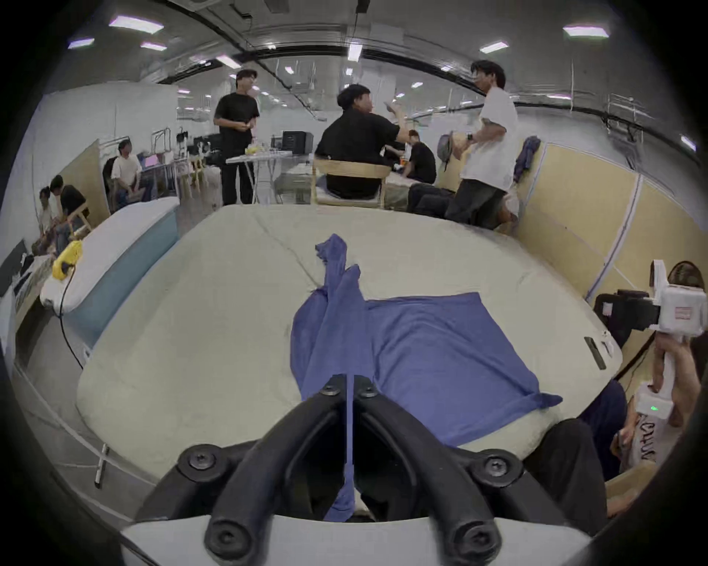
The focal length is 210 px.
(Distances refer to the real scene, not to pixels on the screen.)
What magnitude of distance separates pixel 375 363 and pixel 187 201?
3.883 metres

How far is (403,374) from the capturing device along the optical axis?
36.1 cm

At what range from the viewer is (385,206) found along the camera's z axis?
2.068m

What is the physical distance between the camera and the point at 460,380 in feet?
1.165

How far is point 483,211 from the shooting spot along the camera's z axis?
1212 millimetres

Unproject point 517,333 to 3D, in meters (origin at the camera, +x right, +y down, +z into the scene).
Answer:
(0.465, 0.141, 0.469)

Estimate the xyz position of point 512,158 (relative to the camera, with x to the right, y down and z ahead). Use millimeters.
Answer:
(924, -739, 853)

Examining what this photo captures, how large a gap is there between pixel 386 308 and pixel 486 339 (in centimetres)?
26.9

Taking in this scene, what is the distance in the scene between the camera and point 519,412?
0.942 ft

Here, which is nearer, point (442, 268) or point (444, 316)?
point (444, 316)

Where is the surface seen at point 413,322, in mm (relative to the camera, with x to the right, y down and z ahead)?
(136, 90, 466)

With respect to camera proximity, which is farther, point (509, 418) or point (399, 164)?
point (399, 164)

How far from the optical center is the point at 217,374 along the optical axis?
0.305 meters

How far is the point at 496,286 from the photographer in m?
0.646

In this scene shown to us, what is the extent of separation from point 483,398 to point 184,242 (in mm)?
1031

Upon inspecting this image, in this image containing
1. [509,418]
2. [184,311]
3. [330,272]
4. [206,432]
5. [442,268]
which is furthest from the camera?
[442,268]

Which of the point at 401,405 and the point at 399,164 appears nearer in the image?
the point at 401,405

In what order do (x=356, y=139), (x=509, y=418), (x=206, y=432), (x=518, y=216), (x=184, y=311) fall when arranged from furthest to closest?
(x=518, y=216), (x=356, y=139), (x=184, y=311), (x=509, y=418), (x=206, y=432)

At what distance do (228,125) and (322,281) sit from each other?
6.606 ft

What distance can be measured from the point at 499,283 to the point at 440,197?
993 millimetres

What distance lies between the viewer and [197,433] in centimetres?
21.2

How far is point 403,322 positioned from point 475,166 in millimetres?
1141

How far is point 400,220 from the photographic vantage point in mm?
1013
